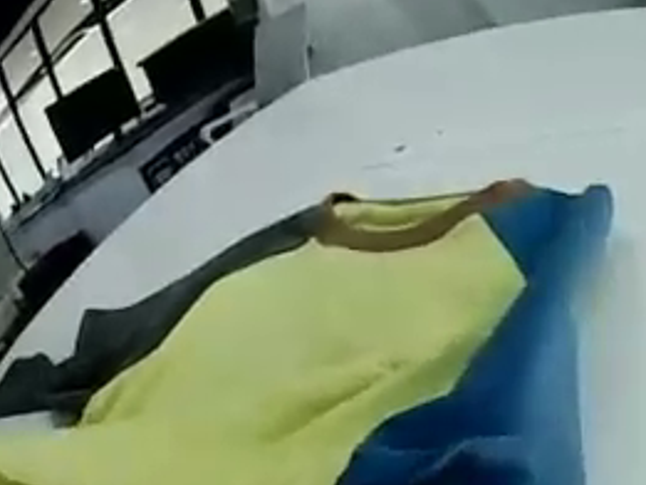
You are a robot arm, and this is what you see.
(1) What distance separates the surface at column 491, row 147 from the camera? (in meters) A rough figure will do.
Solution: 0.35 meters.
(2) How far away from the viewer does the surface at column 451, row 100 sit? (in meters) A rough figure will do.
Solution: 0.51 meters or so.
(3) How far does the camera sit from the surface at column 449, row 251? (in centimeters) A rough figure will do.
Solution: The camera is 24 centimeters from the surface at column 449, row 251.
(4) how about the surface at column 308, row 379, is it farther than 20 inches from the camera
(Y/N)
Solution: N
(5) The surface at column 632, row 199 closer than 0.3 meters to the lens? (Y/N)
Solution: Y
